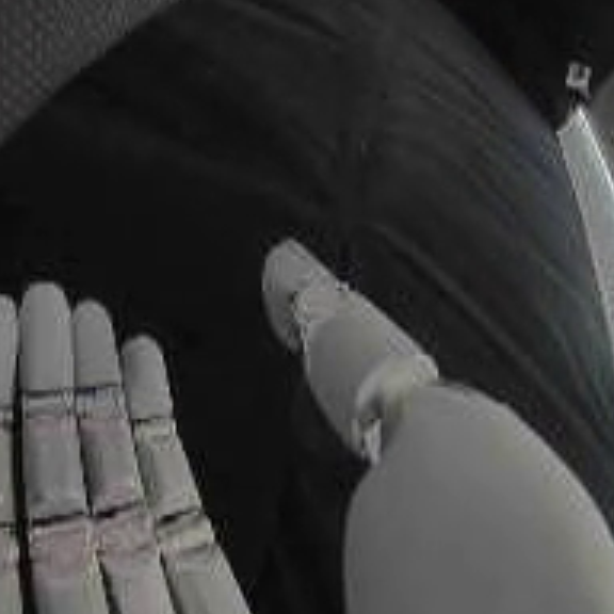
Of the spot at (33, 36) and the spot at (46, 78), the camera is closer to the spot at (33, 36).
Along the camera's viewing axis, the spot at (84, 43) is 31.8 centimetres out.
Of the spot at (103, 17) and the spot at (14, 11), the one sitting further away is the spot at (103, 17).
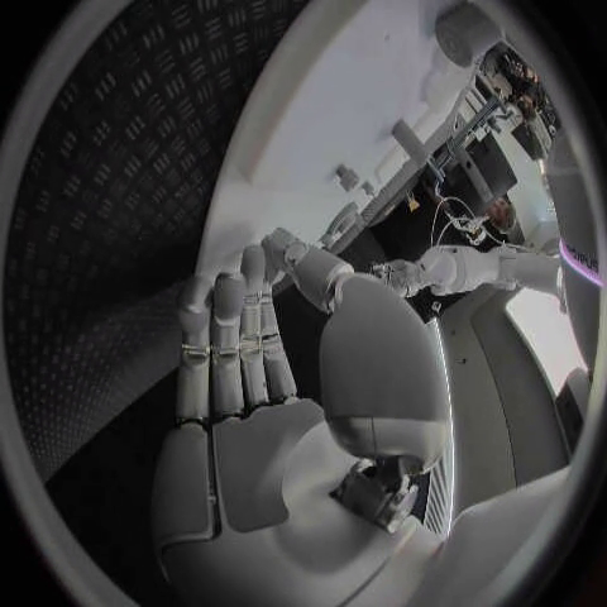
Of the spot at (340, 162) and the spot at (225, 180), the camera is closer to the spot at (225, 180).
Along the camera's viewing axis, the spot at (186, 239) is 7.9 centimetres out.
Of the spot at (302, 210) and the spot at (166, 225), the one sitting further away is the spot at (302, 210).
